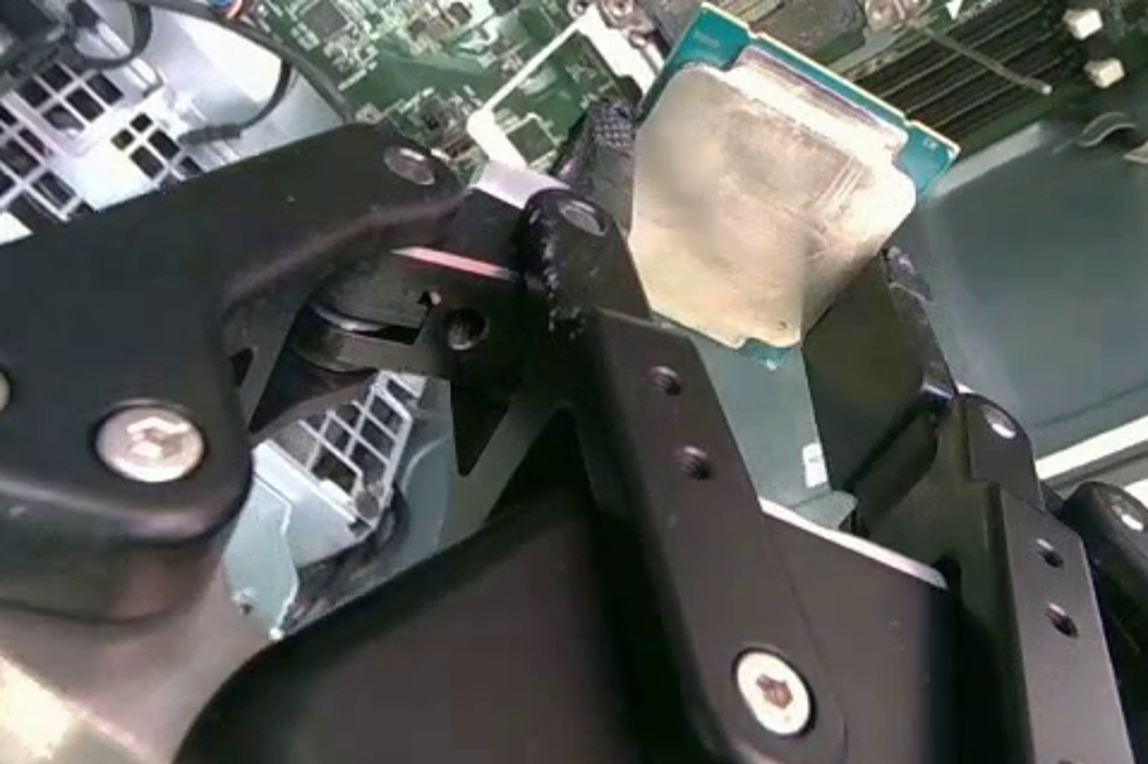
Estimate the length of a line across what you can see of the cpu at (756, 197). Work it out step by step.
Real size ≈ 4.2 cm
Edges: (634, 126), (866, 262)
Size in pixels = √((866 - 634)² + (262 - 126)²) = 269 px
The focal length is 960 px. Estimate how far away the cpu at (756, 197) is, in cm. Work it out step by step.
Depth = focal length × real size / size in pixels = 960 × 4.2 / 269 = 15.0 cm
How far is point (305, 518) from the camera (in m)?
0.341
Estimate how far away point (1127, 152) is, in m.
0.303
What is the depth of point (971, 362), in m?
0.272
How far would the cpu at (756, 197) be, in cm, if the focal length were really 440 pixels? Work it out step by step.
Depth = focal length × real size / size in pixels = 440 × 4.2 / 269 = 6.9 cm
